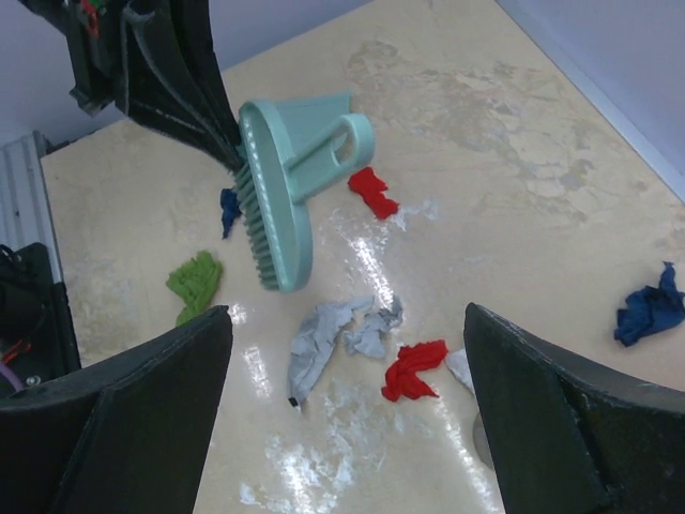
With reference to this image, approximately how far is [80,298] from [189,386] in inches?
20.30

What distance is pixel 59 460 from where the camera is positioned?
6.1cm

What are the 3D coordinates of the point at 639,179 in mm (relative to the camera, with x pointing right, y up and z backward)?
(333, 97, -481)

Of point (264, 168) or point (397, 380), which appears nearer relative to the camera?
point (264, 168)

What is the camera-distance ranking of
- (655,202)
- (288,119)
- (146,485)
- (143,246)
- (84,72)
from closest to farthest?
(146,485) → (84,72) → (655,202) → (143,246) → (288,119)

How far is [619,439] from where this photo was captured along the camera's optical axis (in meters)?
0.06

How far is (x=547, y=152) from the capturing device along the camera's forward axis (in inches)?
20.02

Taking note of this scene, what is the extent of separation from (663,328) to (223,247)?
485 millimetres

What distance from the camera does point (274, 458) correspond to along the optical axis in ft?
1.41

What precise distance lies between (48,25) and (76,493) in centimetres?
65.6

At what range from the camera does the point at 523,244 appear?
47.3 cm

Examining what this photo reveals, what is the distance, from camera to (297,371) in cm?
45.4

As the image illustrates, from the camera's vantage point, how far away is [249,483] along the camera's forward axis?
42.6 centimetres

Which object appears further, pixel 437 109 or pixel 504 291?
pixel 437 109

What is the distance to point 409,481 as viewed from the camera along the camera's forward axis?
0.41m

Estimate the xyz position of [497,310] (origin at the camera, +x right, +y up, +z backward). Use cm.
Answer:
(15.7, -5.0, -45.2)

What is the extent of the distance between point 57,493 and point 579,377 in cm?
9.4

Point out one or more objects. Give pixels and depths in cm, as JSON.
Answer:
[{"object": "grey-blue scrap", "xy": [369, 337], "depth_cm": 44.6}, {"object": "red scrap", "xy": [412, 369], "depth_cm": 43.6}]
